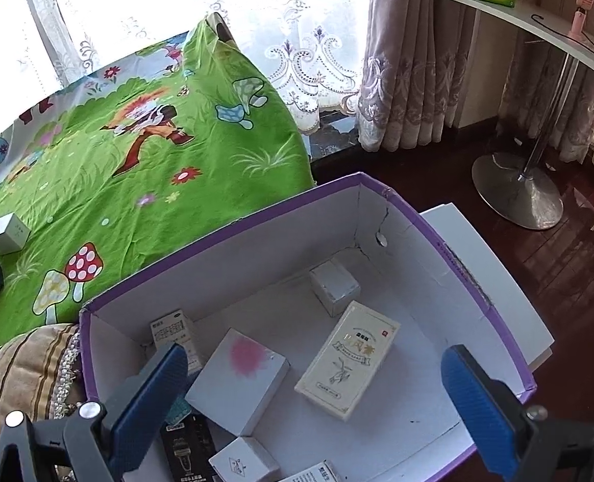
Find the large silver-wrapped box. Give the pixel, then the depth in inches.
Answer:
I'd need a view that shows the large silver-wrapped box, and this one doesn't.
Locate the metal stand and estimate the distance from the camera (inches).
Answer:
520,192, 39.2 inches
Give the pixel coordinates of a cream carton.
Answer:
346,360
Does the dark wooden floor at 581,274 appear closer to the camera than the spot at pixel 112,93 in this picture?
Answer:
No
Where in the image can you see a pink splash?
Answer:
247,354
